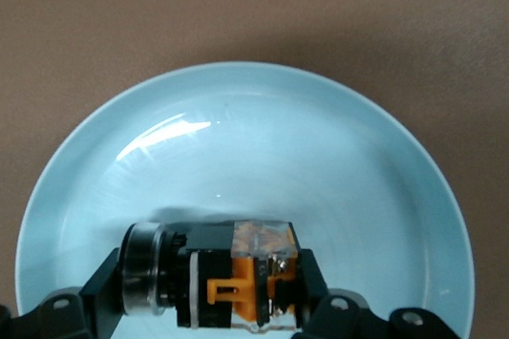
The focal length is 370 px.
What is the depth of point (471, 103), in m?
0.155
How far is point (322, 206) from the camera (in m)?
0.155
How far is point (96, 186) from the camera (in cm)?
15.9
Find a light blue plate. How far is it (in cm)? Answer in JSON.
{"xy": [220, 141], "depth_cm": 15.5}
